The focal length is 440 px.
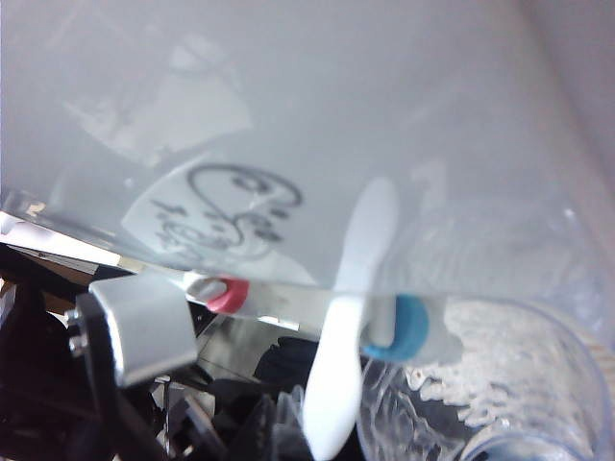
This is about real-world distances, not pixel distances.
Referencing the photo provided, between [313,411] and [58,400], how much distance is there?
3.161ft

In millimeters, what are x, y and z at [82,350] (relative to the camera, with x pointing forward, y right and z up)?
(124, -65, -34)

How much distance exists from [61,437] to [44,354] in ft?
0.597

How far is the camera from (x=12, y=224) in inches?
22.88

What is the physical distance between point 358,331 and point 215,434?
9.8cm

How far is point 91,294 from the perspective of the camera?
13.1 cm

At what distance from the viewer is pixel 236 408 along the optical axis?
0.185 metres

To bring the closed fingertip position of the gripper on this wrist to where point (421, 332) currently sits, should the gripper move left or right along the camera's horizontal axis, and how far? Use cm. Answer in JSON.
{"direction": "right", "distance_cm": 4.3}

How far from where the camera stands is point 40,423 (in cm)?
91.5

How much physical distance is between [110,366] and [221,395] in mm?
73

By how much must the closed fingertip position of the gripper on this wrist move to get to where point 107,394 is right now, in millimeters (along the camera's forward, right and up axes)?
(31, -50, -10)

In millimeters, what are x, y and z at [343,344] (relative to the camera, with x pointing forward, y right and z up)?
(125, 9, -33)

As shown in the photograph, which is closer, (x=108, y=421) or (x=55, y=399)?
(x=108, y=421)

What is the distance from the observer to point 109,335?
0.407 ft

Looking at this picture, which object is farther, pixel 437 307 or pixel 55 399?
pixel 55 399

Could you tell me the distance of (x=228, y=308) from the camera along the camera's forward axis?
8.50 inches

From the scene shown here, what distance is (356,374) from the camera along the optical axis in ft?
0.390

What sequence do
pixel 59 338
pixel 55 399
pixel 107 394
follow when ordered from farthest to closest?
pixel 59 338 > pixel 55 399 > pixel 107 394

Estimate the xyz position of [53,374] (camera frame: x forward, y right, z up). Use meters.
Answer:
(0.899, -0.532, -0.297)

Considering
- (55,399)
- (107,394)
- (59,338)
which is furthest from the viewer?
(59,338)

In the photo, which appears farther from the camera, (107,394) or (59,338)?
(59,338)

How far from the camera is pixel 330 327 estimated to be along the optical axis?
13.1cm

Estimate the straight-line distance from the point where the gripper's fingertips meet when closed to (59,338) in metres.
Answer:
1.055

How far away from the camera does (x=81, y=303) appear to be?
0.418ft

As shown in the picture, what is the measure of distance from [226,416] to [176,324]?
2.97 inches

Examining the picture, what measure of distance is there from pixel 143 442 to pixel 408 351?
85 mm
